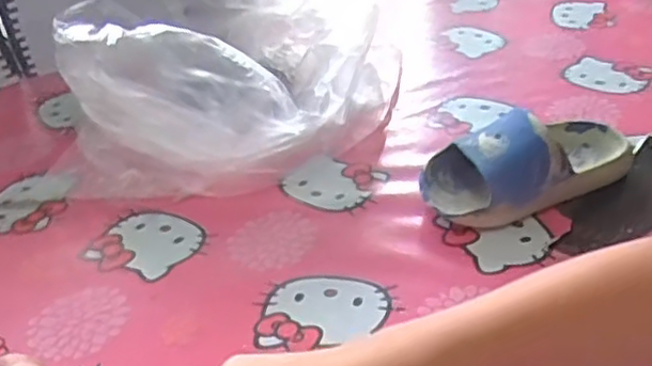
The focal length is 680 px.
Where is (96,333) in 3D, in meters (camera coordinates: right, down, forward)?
(-0.152, 0.100, 0.453)

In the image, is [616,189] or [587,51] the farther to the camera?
[587,51]

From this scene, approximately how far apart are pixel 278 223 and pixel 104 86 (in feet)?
0.629

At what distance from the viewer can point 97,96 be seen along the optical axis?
23.08 inches

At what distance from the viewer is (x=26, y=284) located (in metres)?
0.494

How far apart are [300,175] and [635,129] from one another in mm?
298

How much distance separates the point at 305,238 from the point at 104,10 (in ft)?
0.975

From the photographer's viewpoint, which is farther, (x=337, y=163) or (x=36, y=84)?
(x=36, y=84)

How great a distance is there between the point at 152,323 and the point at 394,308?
0.537 ft

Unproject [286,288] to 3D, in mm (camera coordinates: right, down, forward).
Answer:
(-27, 74, 477)

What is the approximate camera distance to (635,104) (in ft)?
2.095

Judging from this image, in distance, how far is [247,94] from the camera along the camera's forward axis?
0.570m

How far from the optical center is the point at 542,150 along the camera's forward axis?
491 millimetres

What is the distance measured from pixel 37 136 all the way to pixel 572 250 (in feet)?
1.657

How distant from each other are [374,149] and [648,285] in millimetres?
309

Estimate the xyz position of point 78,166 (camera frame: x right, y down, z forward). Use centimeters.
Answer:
(-21.7, -1.4, 60.0)

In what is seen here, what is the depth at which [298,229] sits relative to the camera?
1.729ft

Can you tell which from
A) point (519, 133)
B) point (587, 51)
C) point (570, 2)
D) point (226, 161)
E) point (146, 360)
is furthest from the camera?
point (570, 2)

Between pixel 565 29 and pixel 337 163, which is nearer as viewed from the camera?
pixel 337 163

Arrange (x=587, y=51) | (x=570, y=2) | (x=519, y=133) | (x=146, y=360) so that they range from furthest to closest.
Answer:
(x=570, y=2), (x=587, y=51), (x=519, y=133), (x=146, y=360)

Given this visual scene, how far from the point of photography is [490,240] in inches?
19.53

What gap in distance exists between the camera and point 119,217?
1.827ft

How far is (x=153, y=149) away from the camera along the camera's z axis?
1.905 ft
